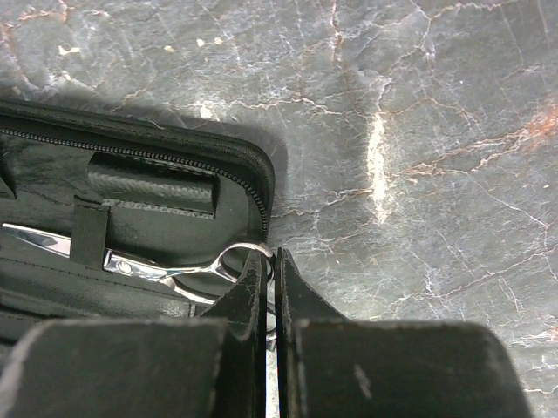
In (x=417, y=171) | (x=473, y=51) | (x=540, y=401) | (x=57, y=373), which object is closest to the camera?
(x=57, y=373)

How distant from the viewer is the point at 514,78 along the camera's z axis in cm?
12.3

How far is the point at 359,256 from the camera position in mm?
161

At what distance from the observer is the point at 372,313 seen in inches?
6.82

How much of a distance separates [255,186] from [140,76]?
6.7 centimetres

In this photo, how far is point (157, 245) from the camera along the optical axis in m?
0.169

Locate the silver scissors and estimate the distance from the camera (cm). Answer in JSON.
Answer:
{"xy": [166, 271], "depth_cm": 17.0}

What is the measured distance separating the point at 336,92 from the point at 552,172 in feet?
0.300

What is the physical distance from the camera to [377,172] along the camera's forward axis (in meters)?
0.144

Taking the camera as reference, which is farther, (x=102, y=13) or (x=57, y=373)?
(x=102, y=13)

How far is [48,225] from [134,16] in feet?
0.364

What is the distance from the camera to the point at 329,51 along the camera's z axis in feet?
0.420

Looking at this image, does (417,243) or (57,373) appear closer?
(57,373)

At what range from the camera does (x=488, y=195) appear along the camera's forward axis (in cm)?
14.1

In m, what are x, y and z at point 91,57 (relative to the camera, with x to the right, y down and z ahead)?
(-0.078, -0.064, 0.142)

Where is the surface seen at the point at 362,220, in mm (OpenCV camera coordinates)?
(38, 5, 154)

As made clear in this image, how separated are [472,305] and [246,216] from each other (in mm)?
117

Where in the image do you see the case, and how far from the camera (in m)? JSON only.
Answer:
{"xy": [149, 186], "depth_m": 0.147}

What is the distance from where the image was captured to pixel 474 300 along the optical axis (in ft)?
0.531
